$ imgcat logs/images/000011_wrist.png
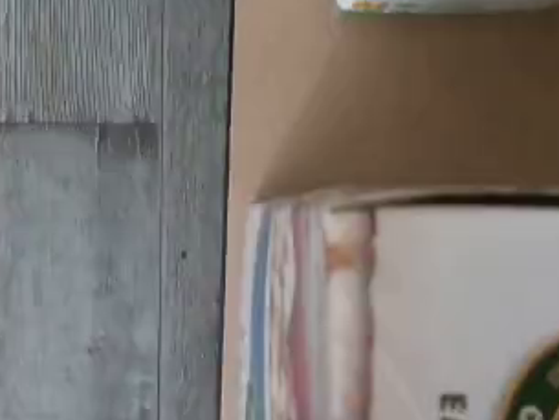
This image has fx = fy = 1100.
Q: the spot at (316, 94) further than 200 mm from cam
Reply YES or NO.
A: YES
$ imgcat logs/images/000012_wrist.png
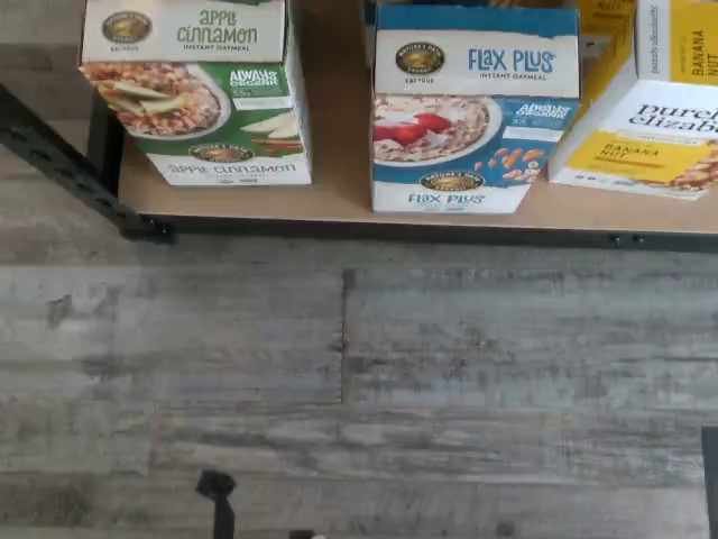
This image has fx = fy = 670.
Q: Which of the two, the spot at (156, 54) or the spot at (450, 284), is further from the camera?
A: spot at (450, 284)
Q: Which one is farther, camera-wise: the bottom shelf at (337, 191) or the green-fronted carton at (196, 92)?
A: bottom shelf
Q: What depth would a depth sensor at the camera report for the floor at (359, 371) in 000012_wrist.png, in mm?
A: 654
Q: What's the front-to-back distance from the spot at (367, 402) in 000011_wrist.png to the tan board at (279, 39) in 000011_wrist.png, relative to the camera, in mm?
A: 203
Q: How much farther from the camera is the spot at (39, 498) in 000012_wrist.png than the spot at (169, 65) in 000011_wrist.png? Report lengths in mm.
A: 248
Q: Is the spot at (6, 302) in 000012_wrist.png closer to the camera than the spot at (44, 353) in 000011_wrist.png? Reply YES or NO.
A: NO
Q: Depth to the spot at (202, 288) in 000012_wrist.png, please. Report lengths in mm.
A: 673
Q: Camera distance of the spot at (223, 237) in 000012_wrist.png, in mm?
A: 683
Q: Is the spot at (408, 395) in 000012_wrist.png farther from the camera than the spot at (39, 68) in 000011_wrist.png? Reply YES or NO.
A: YES
